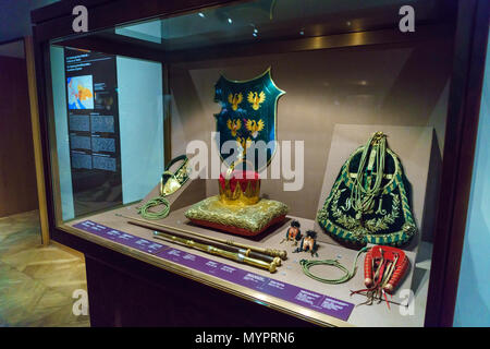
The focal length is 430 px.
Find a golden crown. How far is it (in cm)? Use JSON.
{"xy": [240, 188], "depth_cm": 214.1}
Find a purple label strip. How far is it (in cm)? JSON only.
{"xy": [229, 273], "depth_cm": 166.8}
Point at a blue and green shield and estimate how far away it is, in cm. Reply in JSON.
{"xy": [247, 120], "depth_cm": 235.8}
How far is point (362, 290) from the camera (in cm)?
153.9
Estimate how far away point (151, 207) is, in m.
2.36
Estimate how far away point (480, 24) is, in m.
1.18
